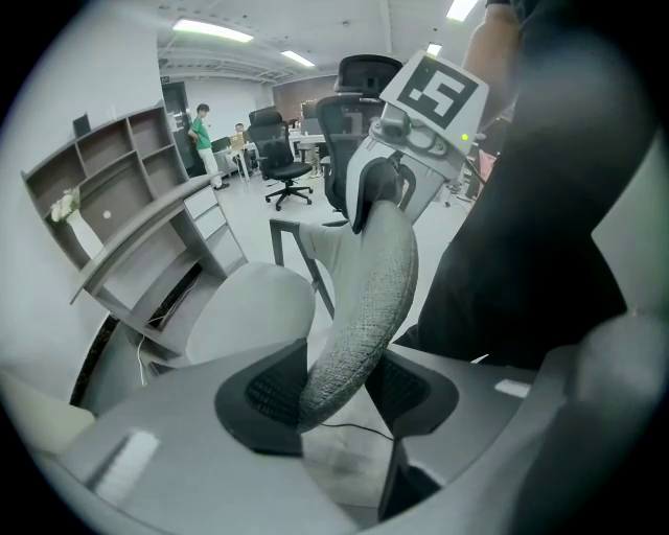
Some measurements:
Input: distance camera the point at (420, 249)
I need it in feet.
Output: approx. 4.3ft
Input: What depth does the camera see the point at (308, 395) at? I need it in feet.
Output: approx. 0.2ft
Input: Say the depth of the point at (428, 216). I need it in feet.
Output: approx. 5.6ft
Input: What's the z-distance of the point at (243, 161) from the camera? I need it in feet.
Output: approx. 8.9ft
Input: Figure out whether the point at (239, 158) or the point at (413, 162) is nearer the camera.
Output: the point at (413, 162)
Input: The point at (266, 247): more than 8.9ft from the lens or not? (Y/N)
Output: N
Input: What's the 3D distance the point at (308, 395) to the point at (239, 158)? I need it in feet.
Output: approx. 13.2ft
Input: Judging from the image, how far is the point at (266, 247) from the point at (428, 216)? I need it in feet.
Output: approx. 6.0ft
